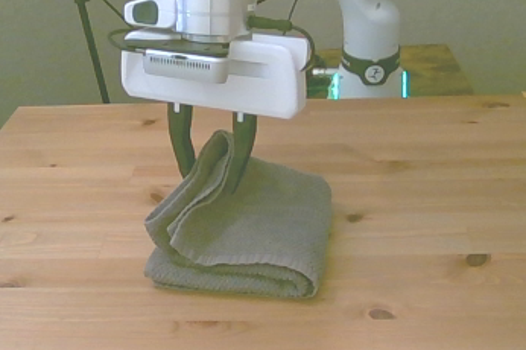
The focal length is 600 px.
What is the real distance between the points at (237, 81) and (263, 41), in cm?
5.0
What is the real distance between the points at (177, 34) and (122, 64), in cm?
7.5
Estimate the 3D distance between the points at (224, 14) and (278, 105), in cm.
10.3
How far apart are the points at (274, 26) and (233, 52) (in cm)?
4.8
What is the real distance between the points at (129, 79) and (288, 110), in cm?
17.9
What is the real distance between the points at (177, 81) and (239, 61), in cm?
7.4
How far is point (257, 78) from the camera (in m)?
0.594
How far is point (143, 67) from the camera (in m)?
0.632
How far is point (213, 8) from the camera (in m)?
0.563
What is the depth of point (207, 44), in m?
0.588
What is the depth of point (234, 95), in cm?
60.8
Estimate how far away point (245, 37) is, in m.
0.587
